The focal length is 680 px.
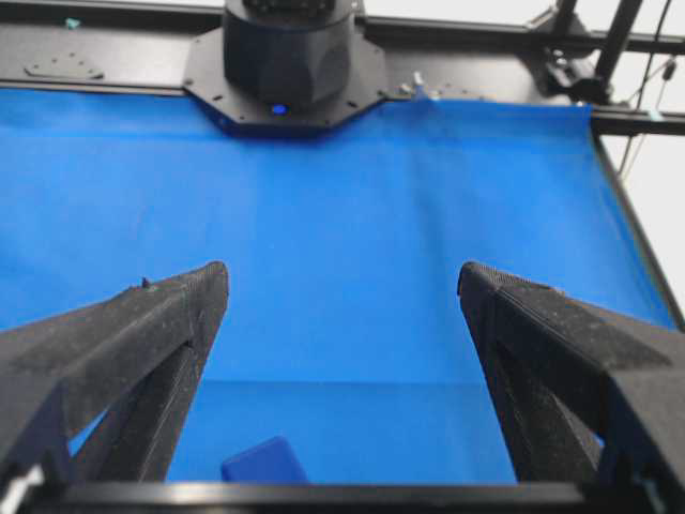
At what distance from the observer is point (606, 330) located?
0.353 ft

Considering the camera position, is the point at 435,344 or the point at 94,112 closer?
the point at 435,344

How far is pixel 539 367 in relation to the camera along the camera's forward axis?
112 mm

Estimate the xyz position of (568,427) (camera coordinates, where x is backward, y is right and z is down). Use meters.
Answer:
(-0.127, 0.045, 0.033)

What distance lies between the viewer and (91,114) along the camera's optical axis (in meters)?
0.63

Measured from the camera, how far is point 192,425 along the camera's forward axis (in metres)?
0.42

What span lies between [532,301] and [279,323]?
36.8 centimetres

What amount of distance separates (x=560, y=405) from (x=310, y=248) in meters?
0.41

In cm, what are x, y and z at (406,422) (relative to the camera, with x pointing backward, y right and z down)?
(-43.8, 4.8, 10.9)

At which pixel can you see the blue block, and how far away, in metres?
[264,464], 0.382 metres

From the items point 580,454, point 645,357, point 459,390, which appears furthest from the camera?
point 459,390

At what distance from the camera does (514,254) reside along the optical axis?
1.786 ft

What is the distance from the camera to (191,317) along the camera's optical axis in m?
0.14

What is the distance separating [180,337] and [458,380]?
0.35m

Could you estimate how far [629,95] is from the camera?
0.72m

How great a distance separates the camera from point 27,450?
89 millimetres

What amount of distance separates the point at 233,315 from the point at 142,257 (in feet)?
0.29

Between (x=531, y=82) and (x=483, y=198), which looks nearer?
(x=483, y=198)
